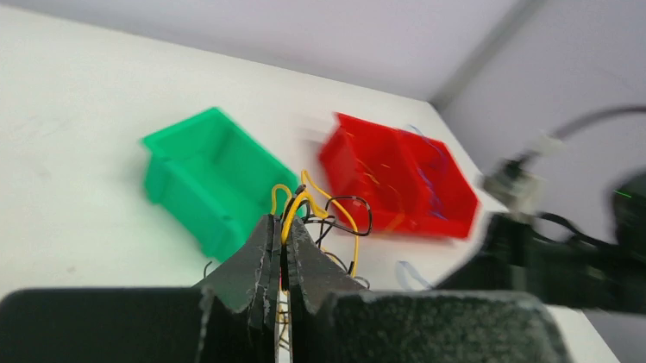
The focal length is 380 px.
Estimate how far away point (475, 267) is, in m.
0.345
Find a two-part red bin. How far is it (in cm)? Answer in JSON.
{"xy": [384, 161], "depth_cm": 63.2}
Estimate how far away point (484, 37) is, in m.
0.890
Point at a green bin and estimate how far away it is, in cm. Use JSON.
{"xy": [214, 173], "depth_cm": 50.5}
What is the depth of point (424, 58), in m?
0.887
